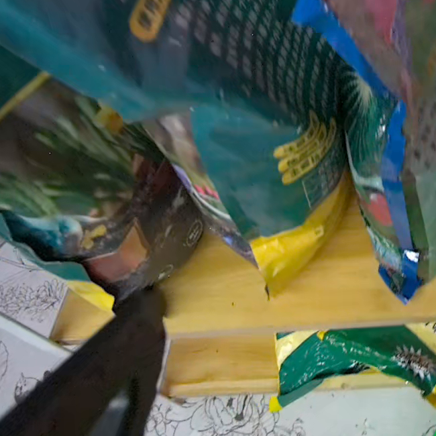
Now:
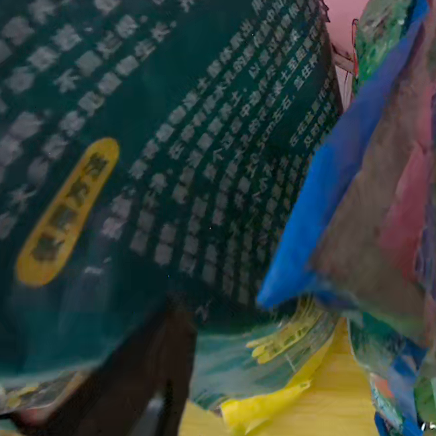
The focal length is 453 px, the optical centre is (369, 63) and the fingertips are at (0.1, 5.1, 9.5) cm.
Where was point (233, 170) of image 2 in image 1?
[254, 17]
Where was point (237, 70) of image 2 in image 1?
out of view
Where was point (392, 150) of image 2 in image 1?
out of view
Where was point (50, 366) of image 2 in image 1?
[156, 92]
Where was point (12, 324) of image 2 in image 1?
[132, 55]
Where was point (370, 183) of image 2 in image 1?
out of view
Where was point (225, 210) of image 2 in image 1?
[251, 41]
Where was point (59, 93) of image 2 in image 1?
out of view
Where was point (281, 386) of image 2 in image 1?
[299, 224]
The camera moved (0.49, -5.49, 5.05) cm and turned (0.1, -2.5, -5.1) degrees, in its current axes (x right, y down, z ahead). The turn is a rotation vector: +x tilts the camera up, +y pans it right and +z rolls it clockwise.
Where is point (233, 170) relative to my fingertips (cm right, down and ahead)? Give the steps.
In image 1: (254, 17)
Lens distortion: small
Corrected for the turn = (254, 17) rotated by (-0.1, 2.5, 5.1) degrees = (279, 9)
Parallax in y = 9 − 170 = -161 px
Pixels from centre = 9 − 63 = -54 px
Depth = (focal length × move down − pixels from centre × move ahead) ÷ parallax = (453 × (-5.49) − (-54) × 5.05) ÷ (-161) = (-2486.97 − (-272.7)) ÷ (-161) = -2214.27 ÷ (-161) = 13.8 cm
Right of the camera ≈ -4.1 cm
Down from the camera ≈ 3.0 cm
From the fingertips = (right, down, depth) − fingertips = (-4.1, 3.0, 13.8) − (0.1, 5.1, 9.5) = (-4.2, -2.1, 4.3) cm
Is that point where the fingertips would close? no
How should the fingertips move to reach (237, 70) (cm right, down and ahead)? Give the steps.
In image 1: out of view, so can't triangulate
Depth ≈ 14.1 cm
Right of the camera = (x − centre x) × depth ÷ focal length = (237 − 369) × 14.1 ÷ 453 = -4.1 cm
Down from the camera = (y − centre y) × depth ÷ focal length = (70 − 63) × 14.1 ÷ 453 = 0.2 cm
From the fingertips = (right, down, depth) − fingertips = (-4.1, 0.2, 14.1) − (0.1, 5.1, 9.5) = (-4.2, -4.9, 4.6) cm
Is that point where the fingertips would close? no
